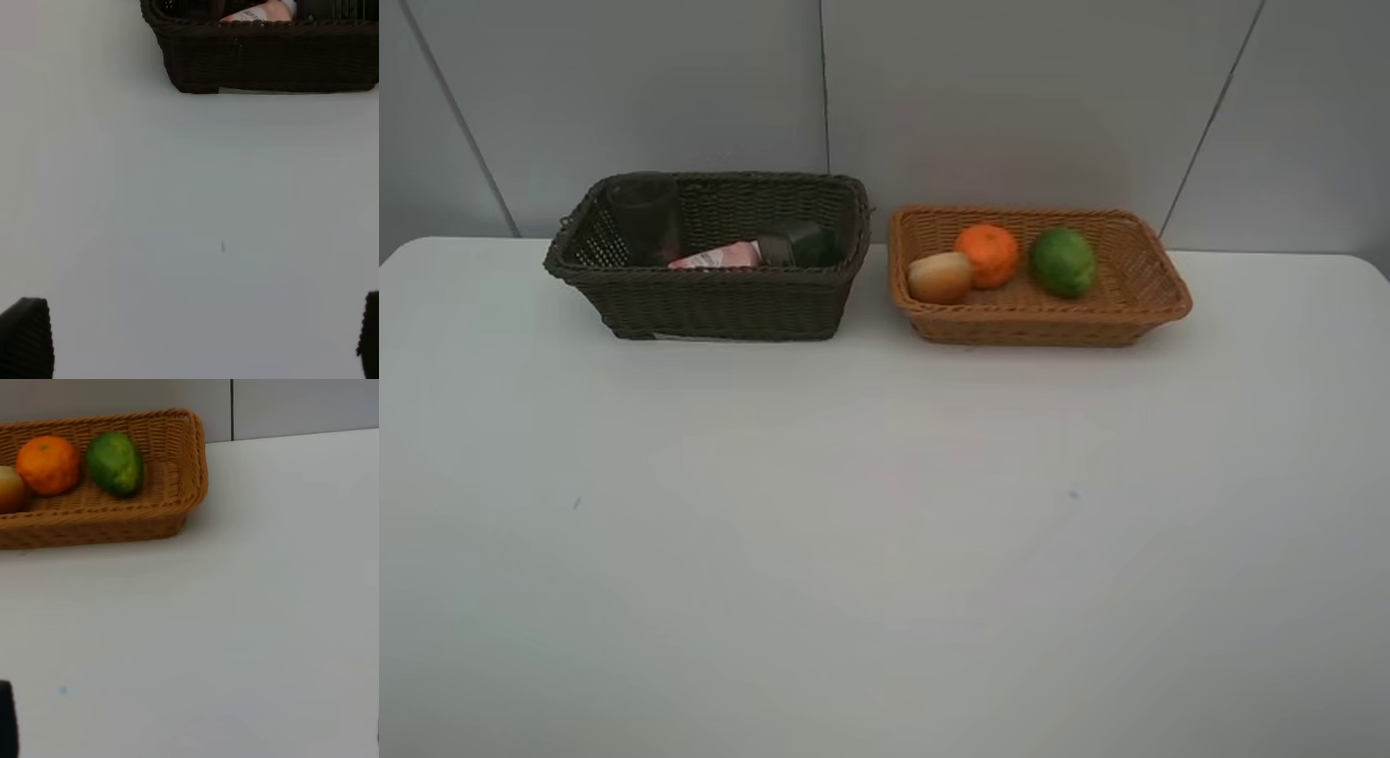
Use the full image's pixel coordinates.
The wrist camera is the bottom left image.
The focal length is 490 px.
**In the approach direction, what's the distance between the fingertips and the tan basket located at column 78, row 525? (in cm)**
approximately 37.5 centimetres

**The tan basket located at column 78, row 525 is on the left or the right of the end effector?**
left

